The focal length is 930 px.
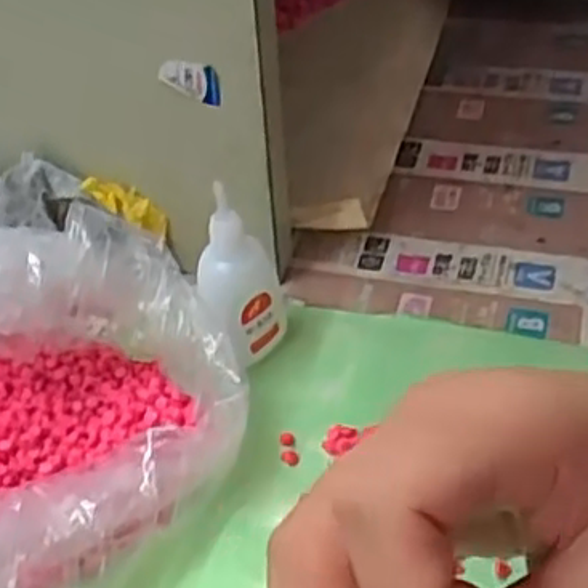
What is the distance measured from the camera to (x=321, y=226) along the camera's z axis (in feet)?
1.644

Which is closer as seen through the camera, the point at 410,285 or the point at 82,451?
the point at 82,451

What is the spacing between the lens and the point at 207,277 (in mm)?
422

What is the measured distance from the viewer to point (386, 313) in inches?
18.42

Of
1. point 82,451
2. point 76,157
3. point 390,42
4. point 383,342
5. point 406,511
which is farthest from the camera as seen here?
point 390,42

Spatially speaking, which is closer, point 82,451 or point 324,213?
point 82,451

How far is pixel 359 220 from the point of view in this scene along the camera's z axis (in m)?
0.500

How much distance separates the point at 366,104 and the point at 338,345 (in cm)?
19.2

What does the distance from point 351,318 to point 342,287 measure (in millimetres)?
26

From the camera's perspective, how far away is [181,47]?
456mm

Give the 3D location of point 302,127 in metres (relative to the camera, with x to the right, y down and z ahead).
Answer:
(0.004, -0.097, 0.549)

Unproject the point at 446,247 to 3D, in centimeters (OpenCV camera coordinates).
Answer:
(8.0, -2.4, 50.0)

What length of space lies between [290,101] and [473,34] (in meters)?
0.158

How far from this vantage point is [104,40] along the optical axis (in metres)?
0.459

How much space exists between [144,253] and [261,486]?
0.115 meters

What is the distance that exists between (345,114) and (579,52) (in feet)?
0.539

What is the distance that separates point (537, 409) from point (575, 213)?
13.60 inches

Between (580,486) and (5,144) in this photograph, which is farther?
(5,144)

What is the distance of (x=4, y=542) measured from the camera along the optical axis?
322 mm

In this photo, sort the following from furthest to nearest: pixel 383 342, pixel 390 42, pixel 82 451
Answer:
pixel 390 42
pixel 383 342
pixel 82 451

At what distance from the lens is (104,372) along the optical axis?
1.412ft

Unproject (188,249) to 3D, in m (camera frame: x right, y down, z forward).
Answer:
(-0.062, -0.026, 0.545)

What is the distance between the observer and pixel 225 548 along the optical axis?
1.239ft
